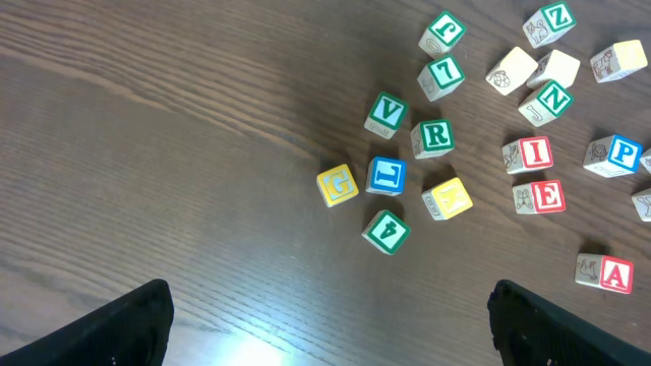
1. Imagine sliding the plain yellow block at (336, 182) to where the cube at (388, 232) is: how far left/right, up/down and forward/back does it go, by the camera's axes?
4.6 centimeters to the right; 4.5 centimeters down; 0.4 centimeters back
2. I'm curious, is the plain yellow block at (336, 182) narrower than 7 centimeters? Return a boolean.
true
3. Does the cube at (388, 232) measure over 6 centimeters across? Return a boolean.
false
